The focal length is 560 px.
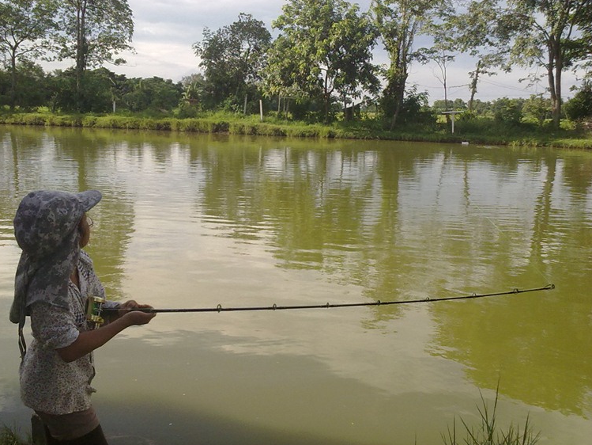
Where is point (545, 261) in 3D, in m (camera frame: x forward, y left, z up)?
(6.71, -2.93, -0.46)

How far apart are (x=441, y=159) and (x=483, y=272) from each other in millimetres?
15886

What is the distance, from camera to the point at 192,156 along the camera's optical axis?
1917 cm

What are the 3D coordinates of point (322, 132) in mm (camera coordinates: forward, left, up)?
(34702, -1631, 5477)

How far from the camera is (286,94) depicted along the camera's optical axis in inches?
1513

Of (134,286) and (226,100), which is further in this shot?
(226,100)

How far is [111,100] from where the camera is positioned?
41.8 m

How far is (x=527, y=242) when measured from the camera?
303 inches

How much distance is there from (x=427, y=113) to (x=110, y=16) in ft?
84.4

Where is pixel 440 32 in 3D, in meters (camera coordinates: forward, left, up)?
(37.17, -9.35, 12.24)

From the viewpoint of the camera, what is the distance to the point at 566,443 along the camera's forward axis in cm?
306

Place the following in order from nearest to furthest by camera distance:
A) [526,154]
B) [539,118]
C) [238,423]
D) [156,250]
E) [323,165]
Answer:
[238,423], [156,250], [323,165], [526,154], [539,118]

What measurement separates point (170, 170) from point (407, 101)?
26799 mm

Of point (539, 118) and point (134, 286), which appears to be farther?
point (539, 118)

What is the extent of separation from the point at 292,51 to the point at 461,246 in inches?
1269

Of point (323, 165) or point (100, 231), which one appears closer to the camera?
point (100, 231)

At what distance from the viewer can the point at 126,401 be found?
128 inches

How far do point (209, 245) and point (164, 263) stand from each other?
36.7 inches

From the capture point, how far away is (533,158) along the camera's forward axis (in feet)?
75.6

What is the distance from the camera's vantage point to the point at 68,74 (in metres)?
43.3

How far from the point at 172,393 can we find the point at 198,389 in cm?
17

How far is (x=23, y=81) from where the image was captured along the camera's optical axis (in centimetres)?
4227

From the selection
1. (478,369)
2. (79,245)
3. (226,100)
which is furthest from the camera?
(226,100)
